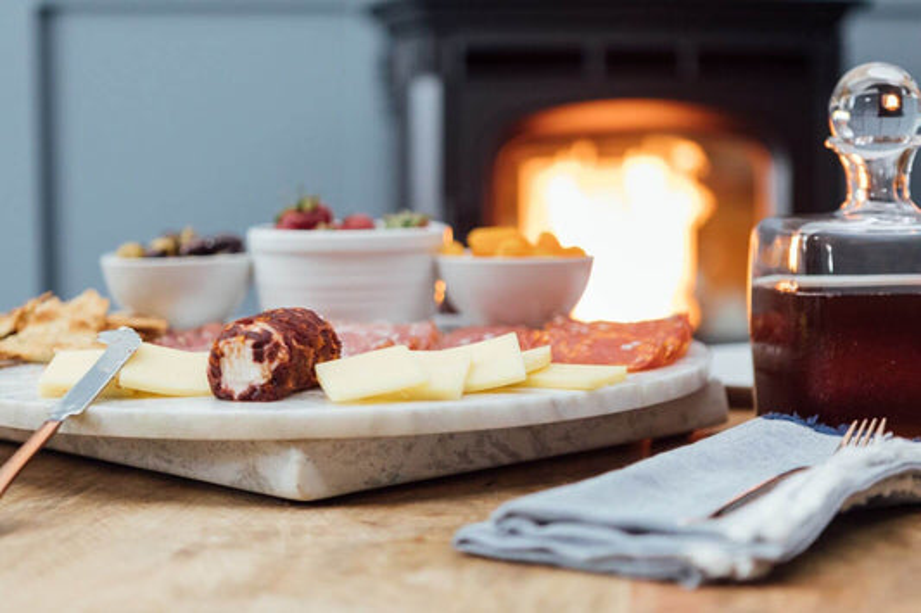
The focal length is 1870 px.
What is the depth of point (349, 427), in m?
0.847
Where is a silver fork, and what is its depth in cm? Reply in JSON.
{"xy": [847, 441], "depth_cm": 88.8}
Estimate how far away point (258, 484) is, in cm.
85.8
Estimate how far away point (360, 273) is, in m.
1.181
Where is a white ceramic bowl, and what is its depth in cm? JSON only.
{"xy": [348, 270], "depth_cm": 117.9}
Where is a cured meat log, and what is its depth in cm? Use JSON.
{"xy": [270, 354], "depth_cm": 86.8}
